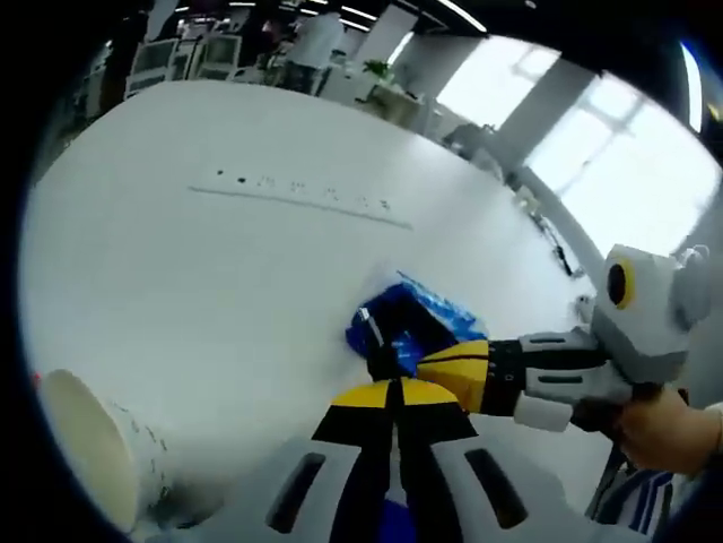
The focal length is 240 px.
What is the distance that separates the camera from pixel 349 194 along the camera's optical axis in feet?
1.024

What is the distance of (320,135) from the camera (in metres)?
0.397

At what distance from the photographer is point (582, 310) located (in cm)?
56.2

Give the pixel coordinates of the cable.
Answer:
[384,358]

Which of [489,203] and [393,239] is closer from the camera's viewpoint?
[393,239]

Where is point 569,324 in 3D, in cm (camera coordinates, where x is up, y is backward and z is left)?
(-11.3, -46.7, -46.9)

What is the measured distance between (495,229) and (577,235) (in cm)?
185.2

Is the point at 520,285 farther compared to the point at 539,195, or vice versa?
the point at 539,195

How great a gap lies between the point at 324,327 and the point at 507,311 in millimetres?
278

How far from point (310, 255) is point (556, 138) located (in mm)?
2779

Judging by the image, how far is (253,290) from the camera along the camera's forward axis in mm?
170

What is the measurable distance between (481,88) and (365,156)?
3509 mm

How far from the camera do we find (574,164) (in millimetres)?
1584

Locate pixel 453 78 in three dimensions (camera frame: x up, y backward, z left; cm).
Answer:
(332.4, -282.7, -114.6)

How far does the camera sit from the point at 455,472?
0.046 metres

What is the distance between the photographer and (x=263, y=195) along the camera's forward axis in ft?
0.766

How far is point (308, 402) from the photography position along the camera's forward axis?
142mm

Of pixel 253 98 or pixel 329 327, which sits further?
pixel 253 98

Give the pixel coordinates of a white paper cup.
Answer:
[90, 458]

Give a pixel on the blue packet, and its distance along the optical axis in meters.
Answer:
(412,315), 0.210 meters
